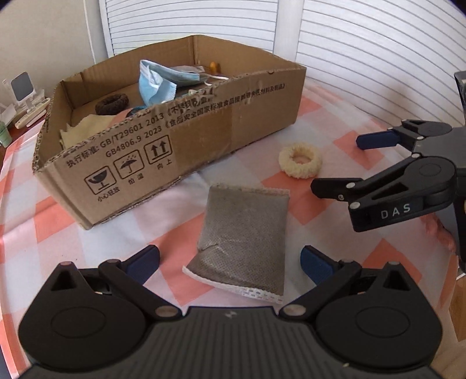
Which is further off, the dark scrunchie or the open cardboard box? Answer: the dark scrunchie
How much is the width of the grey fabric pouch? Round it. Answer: 6 cm
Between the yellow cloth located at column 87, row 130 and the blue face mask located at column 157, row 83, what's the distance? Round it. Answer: 10 cm
